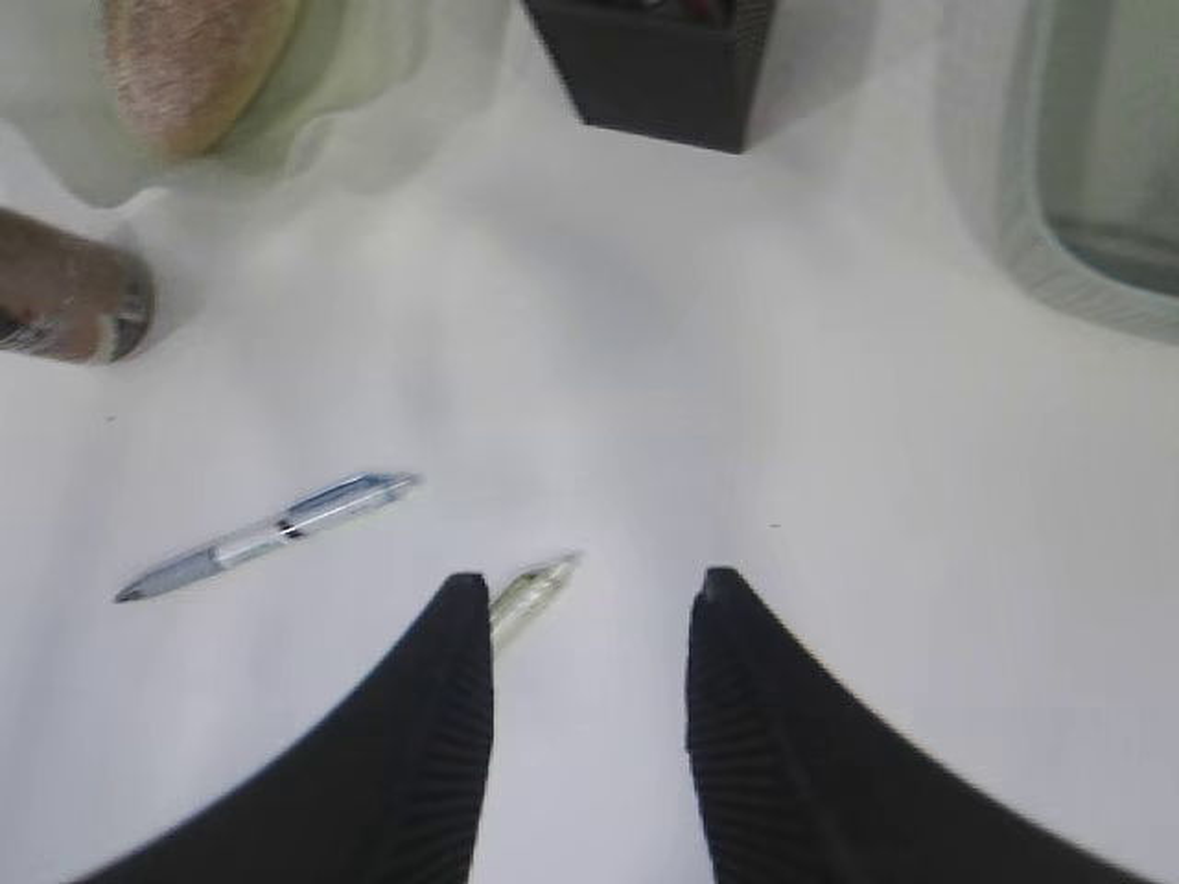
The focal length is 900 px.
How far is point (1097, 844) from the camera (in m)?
0.334
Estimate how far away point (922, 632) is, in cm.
35.2
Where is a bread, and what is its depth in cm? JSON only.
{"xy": [190, 63], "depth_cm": 37.2}
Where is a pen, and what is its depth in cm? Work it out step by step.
Pixel: (365, 492)
Edge pixels: (117, 595), (412, 474)
Span in the image = √((412 - 117)² + (595 - 474)²) = 319 px
Physical span ≈ 15.0 cm
Distance = focal length × physical span / span in the image = 900 × 15.0 / 319 = 42.3 cm
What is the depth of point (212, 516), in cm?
41.4
